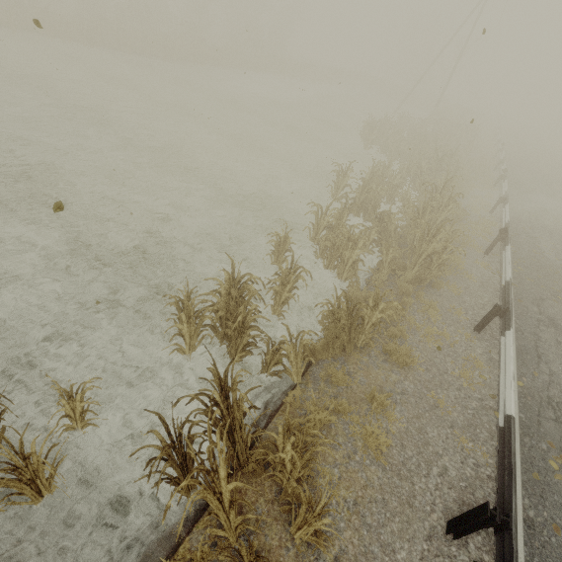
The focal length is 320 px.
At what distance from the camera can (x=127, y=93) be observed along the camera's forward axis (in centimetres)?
1836

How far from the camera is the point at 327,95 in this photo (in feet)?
112

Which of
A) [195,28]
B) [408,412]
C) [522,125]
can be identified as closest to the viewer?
[408,412]

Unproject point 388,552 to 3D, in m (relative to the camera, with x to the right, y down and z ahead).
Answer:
(1.41, 3.56, 4.21)

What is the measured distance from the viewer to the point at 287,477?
433cm

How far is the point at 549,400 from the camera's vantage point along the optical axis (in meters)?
6.65

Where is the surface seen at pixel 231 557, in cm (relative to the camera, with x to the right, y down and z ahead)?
(-55, 304, 353)

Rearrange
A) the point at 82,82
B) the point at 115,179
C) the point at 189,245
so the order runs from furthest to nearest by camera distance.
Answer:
the point at 82,82 → the point at 115,179 → the point at 189,245

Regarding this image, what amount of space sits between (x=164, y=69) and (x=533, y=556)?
31.7m

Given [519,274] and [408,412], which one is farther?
[519,274]

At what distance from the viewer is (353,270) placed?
29.9 feet

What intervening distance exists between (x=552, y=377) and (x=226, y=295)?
751 centimetres

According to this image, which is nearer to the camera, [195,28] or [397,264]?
[397,264]

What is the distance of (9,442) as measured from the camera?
315 centimetres

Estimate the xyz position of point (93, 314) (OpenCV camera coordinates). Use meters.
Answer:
(-3.82, 0.68, 6.44)

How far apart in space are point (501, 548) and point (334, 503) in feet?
6.63

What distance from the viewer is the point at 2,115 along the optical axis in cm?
1221

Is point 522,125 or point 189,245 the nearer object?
point 189,245

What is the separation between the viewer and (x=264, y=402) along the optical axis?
578 centimetres

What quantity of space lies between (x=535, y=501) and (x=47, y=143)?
643 inches

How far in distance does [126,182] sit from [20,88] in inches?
394
